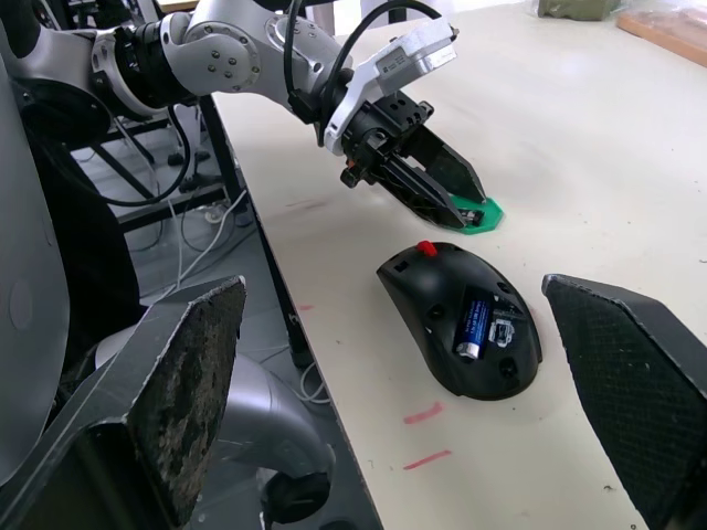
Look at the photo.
The range from the camera to the battery at 473,324 is 21.3 centimetres.
The spot at 326,77 appears at a camera distance of 29.7 centimetres.
Given the spot at 169,98 and the spot at 168,339, the farther one from the lens is the spot at 169,98.
Of the spot at 499,337 and the spot at 663,380, the one with the larger depth is the spot at 499,337.
Taking depth into account, the spot at 663,380 and the battery at 473,324 are 15.1 centimetres apart.
